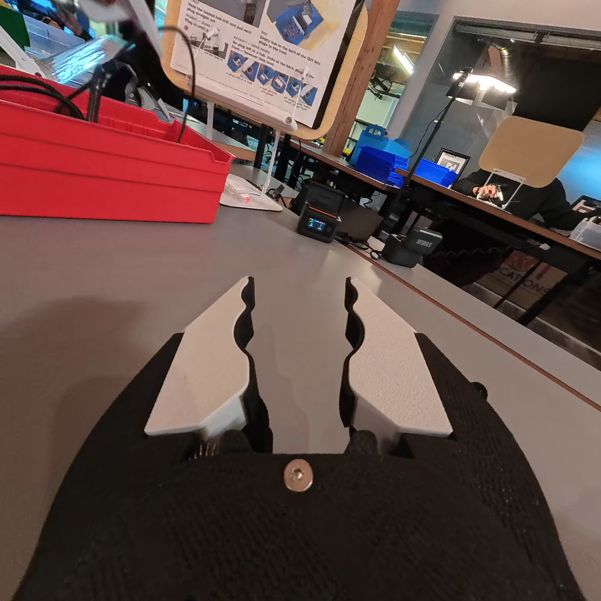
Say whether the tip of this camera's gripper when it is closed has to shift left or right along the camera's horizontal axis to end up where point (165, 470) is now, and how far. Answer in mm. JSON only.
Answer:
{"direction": "left", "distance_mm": 29}

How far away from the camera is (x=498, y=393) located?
0.290 metres

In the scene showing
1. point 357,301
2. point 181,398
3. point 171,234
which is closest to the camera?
point 181,398

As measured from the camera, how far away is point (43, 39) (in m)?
1.185

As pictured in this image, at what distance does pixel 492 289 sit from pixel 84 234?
13.263 ft

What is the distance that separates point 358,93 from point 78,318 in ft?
10.463

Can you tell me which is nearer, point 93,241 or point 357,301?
point 357,301

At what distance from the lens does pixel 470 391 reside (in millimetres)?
71

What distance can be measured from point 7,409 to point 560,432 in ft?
1.514

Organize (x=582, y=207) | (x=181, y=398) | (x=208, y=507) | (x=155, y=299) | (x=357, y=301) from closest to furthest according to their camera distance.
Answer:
(x=208, y=507), (x=181, y=398), (x=357, y=301), (x=155, y=299), (x=582, y=207)

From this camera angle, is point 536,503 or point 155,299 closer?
point 536,503

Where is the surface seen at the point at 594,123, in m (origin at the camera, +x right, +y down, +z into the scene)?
(2.858, -1.719, 2.453)

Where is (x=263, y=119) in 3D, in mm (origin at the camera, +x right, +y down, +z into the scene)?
(-71, -347, 483)

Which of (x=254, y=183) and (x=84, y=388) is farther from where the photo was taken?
(x=254, y=183)

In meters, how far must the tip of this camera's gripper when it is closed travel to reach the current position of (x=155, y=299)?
0.153

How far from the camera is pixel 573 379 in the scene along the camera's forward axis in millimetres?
386

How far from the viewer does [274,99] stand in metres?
0.469

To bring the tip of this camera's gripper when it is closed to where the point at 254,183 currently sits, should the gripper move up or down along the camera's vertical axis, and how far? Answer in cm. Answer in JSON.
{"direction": "up", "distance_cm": 31.0}

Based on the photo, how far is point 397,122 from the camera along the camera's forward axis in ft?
11.469

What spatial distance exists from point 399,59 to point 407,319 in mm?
4728

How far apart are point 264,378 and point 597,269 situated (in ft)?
5.821

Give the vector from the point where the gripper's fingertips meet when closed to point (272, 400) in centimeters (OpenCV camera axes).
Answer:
(-2.1, 8.8, 3.5)

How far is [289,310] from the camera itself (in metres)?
0.283

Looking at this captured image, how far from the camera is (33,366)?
0.498 ft

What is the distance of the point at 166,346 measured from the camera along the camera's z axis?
0.286 feet

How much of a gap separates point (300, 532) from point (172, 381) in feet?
0.169

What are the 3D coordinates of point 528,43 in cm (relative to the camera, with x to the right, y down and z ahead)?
(239.4, -270.0, 264.4)
